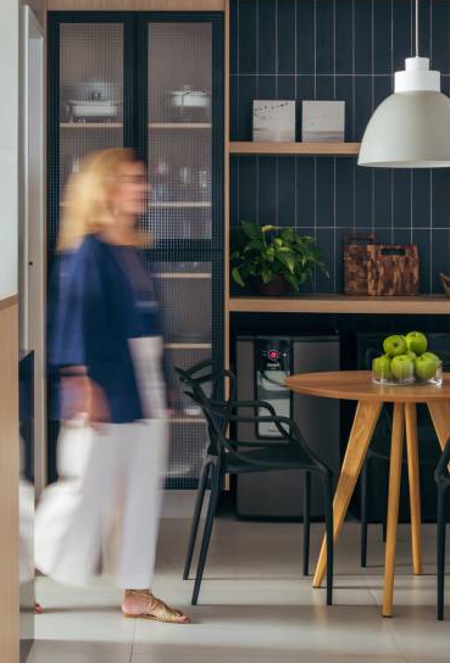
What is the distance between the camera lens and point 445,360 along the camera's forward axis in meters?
5.39

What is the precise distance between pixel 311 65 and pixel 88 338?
9.72ft

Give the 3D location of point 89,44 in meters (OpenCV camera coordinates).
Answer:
(-0.66, -1.39, 5.94)

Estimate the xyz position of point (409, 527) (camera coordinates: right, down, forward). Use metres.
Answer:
(0.87, 0.92, 5.98)

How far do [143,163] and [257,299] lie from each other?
0.87m

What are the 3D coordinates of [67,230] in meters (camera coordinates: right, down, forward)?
(-0.53, -0.34, 4.17)

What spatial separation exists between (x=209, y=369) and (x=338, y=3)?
2073mm

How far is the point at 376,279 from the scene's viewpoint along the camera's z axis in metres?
6.43

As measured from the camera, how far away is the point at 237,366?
5.99 metres

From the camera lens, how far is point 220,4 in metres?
5.97

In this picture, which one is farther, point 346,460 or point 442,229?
point 442,229

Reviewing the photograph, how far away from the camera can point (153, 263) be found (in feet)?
19.7

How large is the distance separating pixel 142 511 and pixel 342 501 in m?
0.84

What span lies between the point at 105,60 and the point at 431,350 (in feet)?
6.92

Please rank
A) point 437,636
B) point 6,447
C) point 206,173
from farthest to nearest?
point 206,173
point 437,636
point 6,447

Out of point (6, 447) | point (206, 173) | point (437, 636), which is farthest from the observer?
point (206, 173)

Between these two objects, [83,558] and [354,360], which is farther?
[354,360]

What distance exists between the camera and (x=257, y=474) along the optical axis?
237 inches

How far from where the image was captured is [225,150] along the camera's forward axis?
600 cm

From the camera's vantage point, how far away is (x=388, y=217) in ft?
21.7

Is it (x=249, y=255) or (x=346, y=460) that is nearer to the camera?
(x=346, y=460)

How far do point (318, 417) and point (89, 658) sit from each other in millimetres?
2346

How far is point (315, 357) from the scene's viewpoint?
19.7 feet
